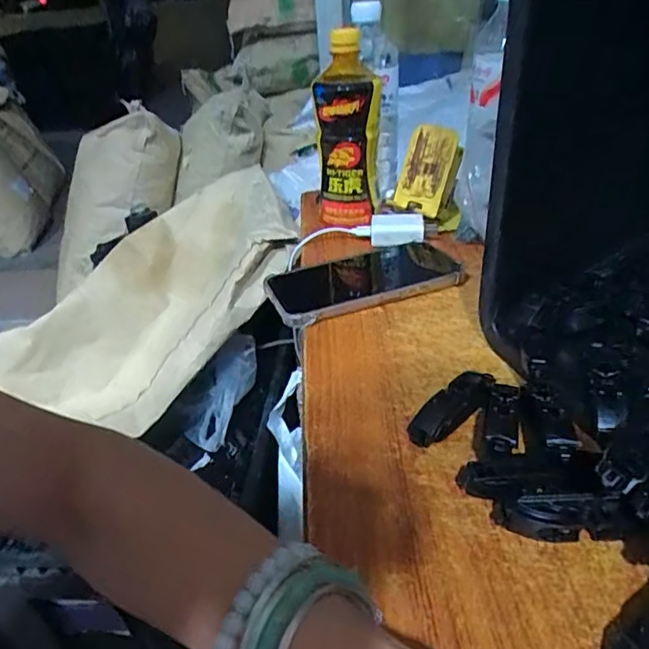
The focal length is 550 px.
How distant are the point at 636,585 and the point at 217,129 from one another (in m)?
1.331

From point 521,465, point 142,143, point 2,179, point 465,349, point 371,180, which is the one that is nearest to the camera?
point 521,465

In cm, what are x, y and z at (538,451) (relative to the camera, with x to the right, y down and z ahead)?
(11.4, 6.7, 29.2)

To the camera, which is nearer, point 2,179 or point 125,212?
point 125,212

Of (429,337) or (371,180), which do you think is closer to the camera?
(429,337)

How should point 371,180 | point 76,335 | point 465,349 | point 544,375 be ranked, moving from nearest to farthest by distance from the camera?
point 544,375, point 465,349, point 371,180, point 76,335

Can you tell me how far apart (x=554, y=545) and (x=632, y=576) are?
0.034 m

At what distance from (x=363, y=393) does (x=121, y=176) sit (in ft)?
4.199

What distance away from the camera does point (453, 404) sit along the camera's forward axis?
0.338 meters

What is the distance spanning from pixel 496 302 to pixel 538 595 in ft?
0.633

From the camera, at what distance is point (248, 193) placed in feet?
2.727

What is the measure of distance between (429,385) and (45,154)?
2734mm

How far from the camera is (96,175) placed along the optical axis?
4.663ft

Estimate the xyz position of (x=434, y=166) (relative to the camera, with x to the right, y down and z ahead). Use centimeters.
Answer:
(11.5, -16.5, 57.2)

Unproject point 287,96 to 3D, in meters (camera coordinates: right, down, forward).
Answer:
(-0.116, -0.714, 1.716)

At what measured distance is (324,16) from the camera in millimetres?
1178

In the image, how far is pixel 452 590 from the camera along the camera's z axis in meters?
0.250

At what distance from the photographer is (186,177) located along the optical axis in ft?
4.828

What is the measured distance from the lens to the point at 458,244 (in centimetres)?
53.5

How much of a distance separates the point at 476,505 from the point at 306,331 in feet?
0.663

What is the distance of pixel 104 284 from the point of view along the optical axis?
2.658ft

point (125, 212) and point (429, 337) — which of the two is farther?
point (125, 212)

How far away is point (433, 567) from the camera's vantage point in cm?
26.1
